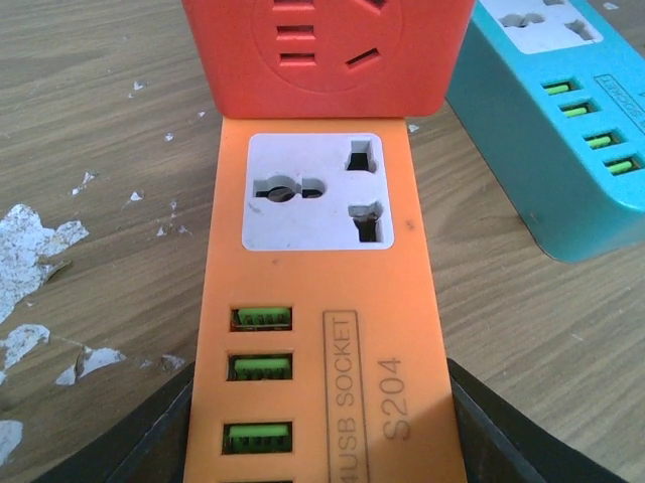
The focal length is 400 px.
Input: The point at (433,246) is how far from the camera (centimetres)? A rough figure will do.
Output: 13
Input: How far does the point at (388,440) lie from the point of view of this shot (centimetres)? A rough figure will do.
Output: 7
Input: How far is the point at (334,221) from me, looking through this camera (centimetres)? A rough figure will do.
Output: 9
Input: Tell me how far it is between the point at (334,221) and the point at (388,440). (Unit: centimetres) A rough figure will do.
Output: 5
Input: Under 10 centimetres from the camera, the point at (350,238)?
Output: yes
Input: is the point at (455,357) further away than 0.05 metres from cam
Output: yes
